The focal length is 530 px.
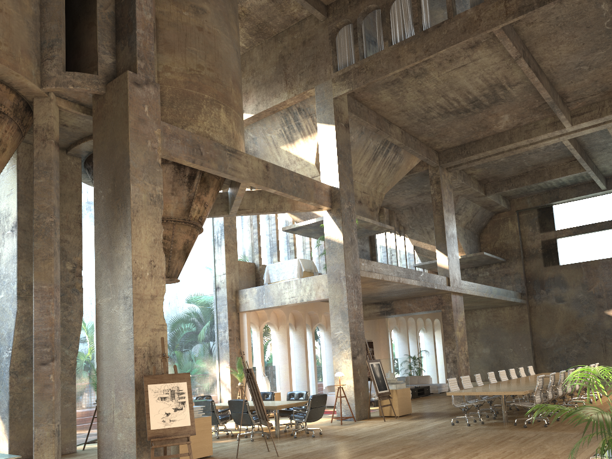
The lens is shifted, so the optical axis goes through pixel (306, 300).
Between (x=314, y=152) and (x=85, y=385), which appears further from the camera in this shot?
(x=85, y=385)

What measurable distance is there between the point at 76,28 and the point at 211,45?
9.33 feet

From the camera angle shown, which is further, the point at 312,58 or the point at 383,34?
the point at 312,58

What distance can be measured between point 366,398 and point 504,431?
4378 millimetres

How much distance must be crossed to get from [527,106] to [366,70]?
640 centimetres

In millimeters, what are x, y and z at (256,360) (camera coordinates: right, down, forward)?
(-5187, 6191, 54594)

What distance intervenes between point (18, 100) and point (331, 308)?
8494 mm

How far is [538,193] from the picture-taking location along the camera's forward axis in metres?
26.6

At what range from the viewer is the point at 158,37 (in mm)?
10854

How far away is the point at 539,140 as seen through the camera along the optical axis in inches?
726

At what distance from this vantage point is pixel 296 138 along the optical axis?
16569 millimetres

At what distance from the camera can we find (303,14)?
15171mm

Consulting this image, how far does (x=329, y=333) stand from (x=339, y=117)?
349 inches

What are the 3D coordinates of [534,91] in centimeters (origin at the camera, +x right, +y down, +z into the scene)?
(697, -639, 1606)

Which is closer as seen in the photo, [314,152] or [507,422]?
[507,422]

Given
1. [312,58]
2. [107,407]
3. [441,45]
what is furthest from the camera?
[312,58]

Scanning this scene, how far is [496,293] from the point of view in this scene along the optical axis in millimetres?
24046

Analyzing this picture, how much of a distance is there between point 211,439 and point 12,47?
23.5 ft

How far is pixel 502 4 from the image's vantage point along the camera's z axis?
11719mm

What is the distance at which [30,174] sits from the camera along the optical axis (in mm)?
10648

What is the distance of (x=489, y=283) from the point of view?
1105 inches

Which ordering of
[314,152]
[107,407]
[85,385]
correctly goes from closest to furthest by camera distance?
[107,407], [314,152], [85,385]

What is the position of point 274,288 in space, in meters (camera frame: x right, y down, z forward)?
(-0.98, -0.35, 16.06)
